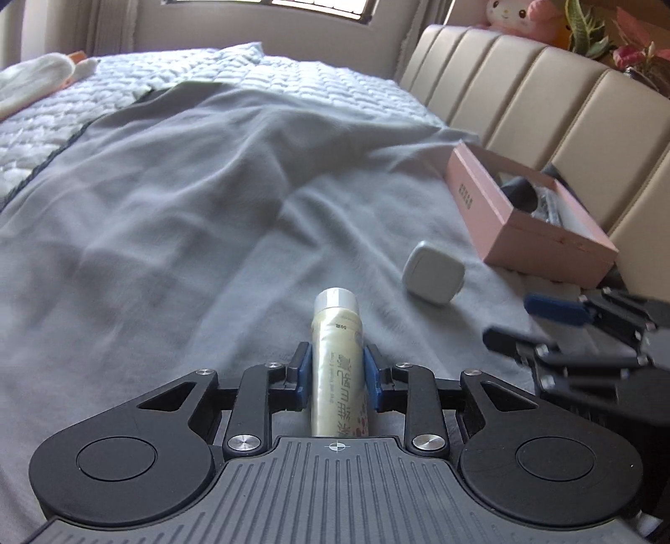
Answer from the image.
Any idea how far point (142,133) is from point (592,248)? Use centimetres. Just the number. 55.3
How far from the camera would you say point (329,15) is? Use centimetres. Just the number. 150.0
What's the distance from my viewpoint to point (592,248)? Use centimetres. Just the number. 27.0
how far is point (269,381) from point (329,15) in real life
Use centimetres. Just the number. 220.6
